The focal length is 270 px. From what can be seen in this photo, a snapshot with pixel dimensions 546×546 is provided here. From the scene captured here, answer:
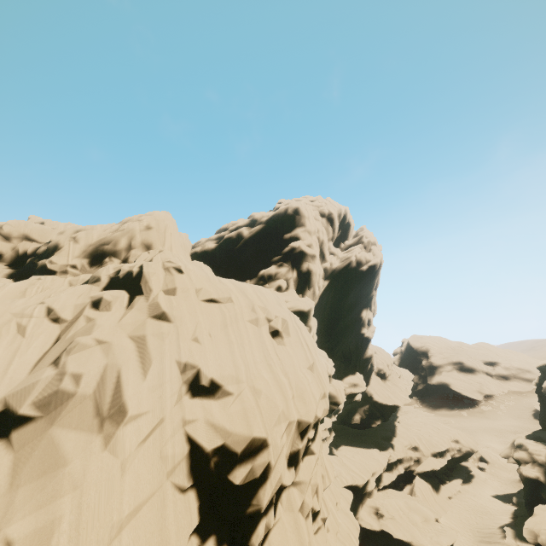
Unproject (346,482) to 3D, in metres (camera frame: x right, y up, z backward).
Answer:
(8.17, -23.18, -30.22)

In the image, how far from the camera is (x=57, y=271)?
66.2 ft

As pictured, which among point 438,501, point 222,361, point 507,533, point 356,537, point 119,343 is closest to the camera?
point 119,343

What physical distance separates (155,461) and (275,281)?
21653 mm

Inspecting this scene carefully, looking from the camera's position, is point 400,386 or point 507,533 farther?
point 400,386

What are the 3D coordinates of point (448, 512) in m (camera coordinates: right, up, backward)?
(24.24, -33.09, -37.75)

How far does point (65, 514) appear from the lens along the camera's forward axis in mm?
6551

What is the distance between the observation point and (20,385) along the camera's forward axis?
32.2 feet

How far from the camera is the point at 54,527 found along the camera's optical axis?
20.9 ft

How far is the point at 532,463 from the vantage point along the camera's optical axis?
33.8 metres

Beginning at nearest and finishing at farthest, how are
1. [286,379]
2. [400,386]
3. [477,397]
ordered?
[286,379] < [400,386] < [477,397]

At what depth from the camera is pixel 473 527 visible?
35.1 meters

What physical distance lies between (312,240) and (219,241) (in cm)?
1191

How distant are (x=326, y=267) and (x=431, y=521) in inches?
1238

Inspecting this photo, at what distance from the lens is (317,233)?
37.3 m

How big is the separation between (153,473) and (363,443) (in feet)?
149

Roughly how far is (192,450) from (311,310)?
674 inches

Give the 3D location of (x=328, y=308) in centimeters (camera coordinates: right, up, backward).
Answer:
(809, -512, -3950)

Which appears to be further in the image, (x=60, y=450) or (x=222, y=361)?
(x=222, y=361)

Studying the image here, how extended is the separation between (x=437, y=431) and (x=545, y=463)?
56.8 ft

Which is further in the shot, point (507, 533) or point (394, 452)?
point (394, 452)

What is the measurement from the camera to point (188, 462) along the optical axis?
9945 millimetres

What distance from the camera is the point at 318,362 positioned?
55.8ft
